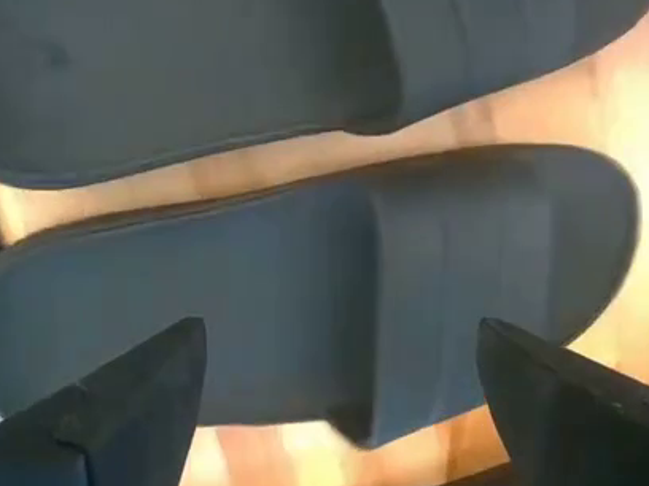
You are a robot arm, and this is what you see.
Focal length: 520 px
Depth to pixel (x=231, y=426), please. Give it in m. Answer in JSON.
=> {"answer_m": 0.210}
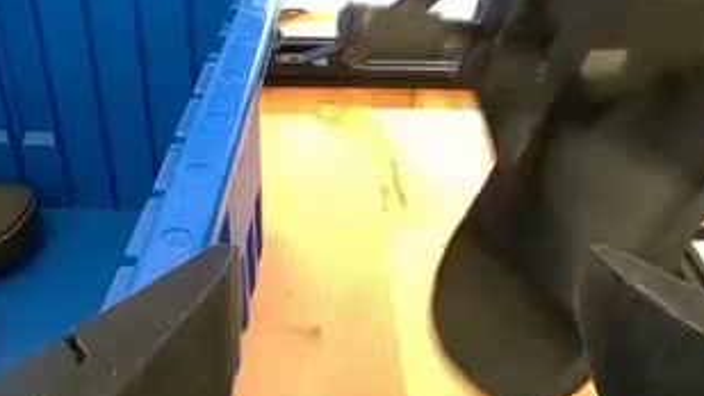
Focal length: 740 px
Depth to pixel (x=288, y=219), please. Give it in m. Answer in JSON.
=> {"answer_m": 0.547}
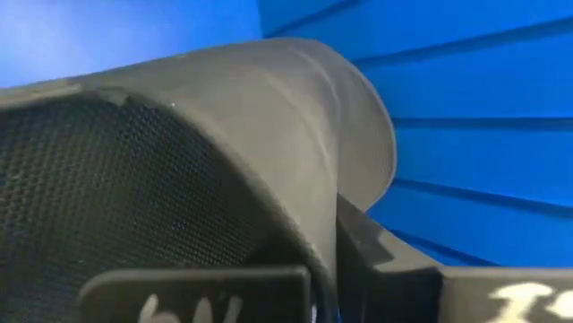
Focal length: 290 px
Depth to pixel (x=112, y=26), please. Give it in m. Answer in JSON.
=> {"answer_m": 0.152}
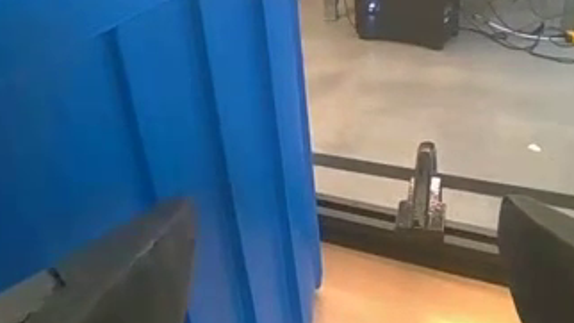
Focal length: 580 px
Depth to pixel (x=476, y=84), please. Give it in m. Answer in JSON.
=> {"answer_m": 2.374}
